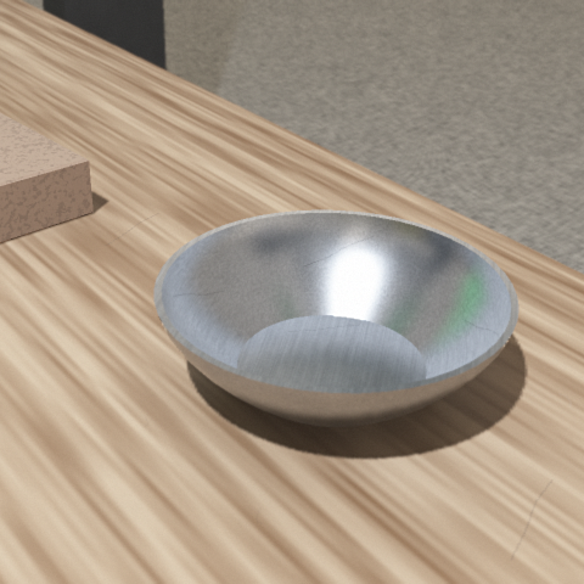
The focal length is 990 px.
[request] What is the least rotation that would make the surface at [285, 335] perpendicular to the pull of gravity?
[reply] 0 deg.
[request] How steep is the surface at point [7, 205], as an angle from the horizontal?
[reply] 90 deg.
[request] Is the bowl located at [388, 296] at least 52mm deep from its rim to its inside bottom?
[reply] No.
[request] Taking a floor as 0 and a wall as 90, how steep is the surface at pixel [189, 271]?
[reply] 61 deg.
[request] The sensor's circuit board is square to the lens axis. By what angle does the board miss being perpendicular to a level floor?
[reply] 30 deg.
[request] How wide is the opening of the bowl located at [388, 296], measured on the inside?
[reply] 92mm.
